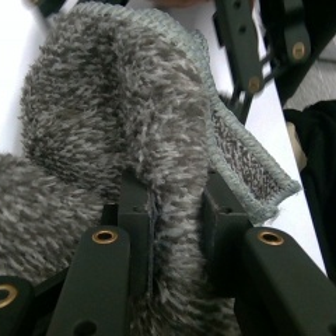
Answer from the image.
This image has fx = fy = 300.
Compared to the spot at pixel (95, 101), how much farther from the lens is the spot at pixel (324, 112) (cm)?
about 25.1 cm
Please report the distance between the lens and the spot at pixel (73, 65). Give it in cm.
about 9.8 cm
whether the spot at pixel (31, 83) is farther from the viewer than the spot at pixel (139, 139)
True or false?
true
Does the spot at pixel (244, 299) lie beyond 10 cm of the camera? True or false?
false
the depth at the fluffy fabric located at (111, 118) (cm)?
about 10.1 cm
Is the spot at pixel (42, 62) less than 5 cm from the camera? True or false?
false
